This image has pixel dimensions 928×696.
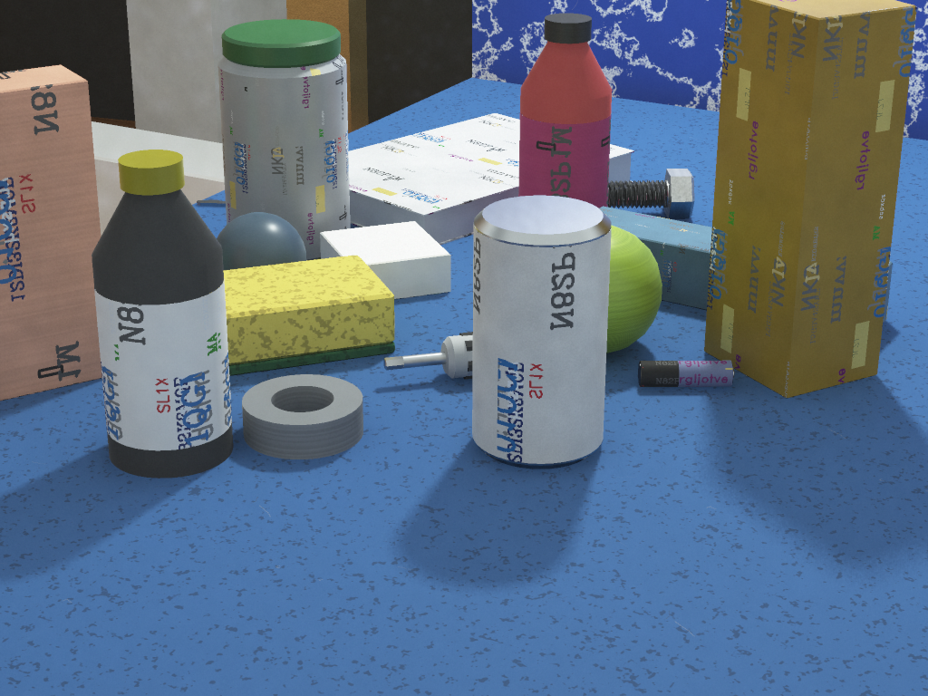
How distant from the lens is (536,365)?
2.653 feet

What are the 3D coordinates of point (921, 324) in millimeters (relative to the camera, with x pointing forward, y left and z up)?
(1008, -271, 14)

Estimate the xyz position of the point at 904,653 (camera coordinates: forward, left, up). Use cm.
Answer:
(68.7, -17.8, -12.4)

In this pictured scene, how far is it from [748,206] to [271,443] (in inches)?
11.17

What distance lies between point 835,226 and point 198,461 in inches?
13.71

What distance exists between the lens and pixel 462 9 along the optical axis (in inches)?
162.84

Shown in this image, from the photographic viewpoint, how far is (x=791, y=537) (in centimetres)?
77.3

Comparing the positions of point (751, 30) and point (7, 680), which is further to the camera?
point (751, 30)

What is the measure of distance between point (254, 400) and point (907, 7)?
0.39 metres

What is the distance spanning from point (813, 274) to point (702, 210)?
0.32 metres

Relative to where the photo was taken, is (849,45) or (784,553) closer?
(784,553)

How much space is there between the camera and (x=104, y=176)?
2710 mm

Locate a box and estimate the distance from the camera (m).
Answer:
(807, 188), 0.865 m

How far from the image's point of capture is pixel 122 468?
83.1cm

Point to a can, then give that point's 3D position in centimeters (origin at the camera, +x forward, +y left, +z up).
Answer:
(539, 330), at (80.1, -3.6, 0.8)

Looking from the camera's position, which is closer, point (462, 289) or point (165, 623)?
point (165, 623)

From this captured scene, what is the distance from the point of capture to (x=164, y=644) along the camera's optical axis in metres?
0.69

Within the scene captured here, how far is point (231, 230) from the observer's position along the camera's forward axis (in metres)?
1.01

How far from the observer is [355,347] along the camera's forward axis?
0.96m
